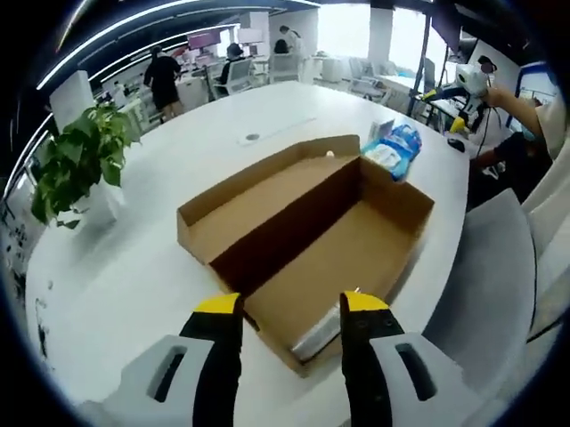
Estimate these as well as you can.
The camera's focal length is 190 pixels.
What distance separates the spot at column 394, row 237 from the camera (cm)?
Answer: It's roughly 29.5 cm from the lens.
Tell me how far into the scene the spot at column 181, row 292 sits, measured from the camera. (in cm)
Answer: The depth is 23.9 cm.
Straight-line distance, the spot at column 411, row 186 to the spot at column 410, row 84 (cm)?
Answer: Roughly 234.4 cm in a straight line.
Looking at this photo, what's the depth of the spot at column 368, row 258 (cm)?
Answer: Its depth is about 27.3 cm.
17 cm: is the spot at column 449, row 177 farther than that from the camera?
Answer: yes
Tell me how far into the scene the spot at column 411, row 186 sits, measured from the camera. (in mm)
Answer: Maybe 252 mm.
